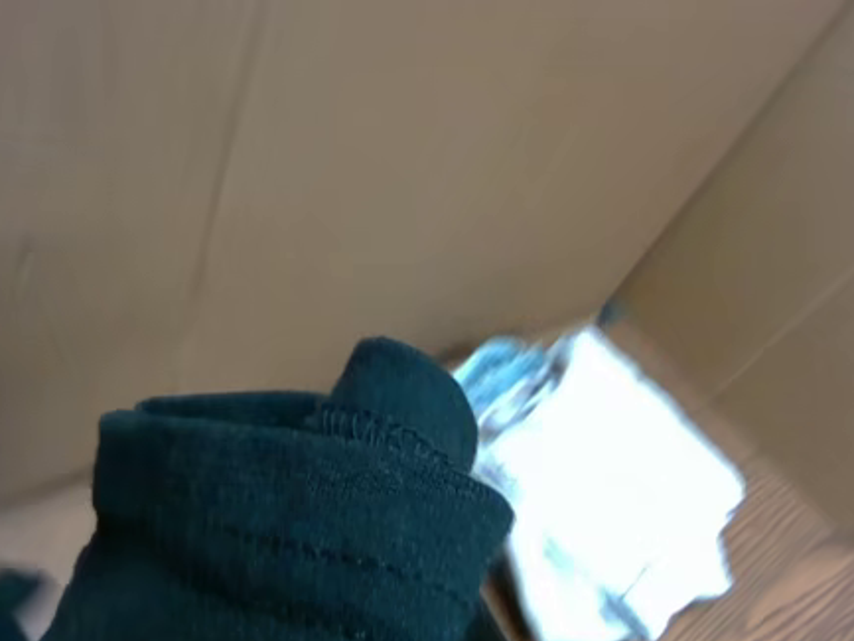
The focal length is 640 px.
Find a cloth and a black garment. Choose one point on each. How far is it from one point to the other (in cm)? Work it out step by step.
Cloth: at (620, 486), depth ~ 58.9 cm
Black garment: at (286, 555), depth ~ 7.0 cm
Gap across the image ~ 22.3 cm
Depth gap = 58.9 - 7.0 = 51.9 cm
Total distance = sqrt(gap across the image**2 + depth gap**2) = sqrt(22.3**2 + 51.9**2) = 56.5 cm
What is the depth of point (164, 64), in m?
0.27
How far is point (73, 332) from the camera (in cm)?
36.4
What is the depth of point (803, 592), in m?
0.70
